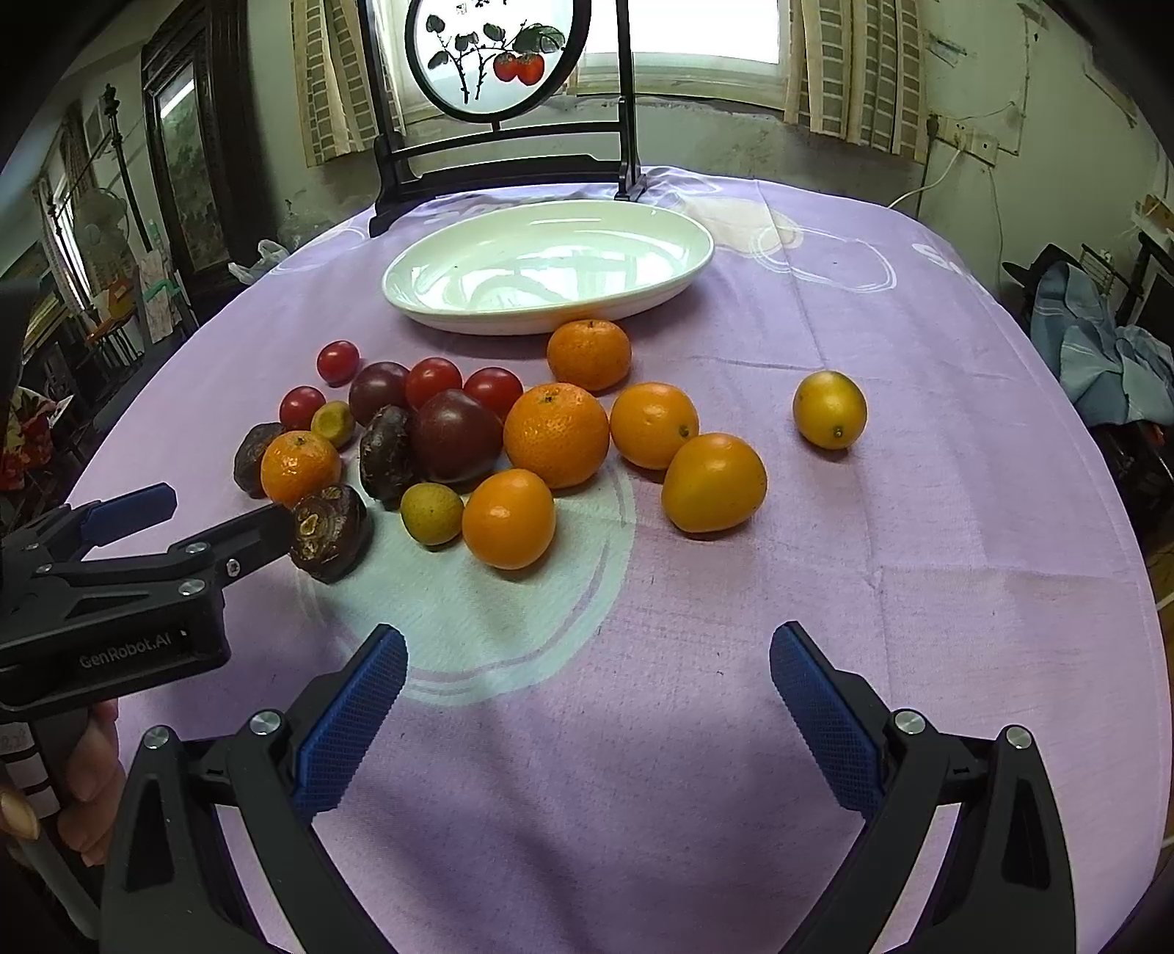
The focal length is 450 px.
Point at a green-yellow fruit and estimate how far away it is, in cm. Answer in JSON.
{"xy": [430, 508], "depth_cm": 17.1}
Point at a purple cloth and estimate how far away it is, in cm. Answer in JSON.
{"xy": [588, 766], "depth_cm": 12.5}
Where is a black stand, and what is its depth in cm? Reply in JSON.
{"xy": [405, 190], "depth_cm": 50.5}
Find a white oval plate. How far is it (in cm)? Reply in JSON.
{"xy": [523, 269], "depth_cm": 33.5}
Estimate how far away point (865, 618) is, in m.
0.147
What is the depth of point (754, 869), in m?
0.097
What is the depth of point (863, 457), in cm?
19.7
